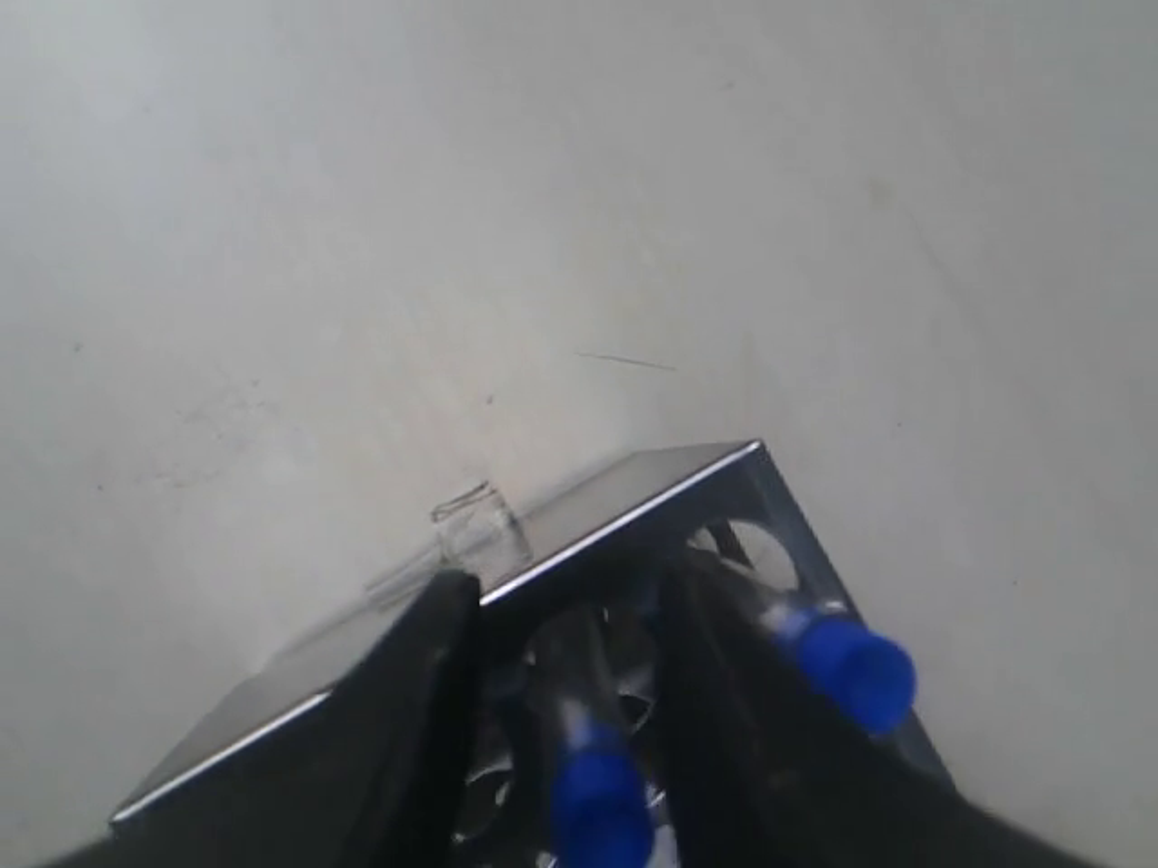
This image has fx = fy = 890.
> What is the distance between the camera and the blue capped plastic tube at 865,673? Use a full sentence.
The camera depth at the blue capped plastic tube at 865,673 is 0.103 meters.
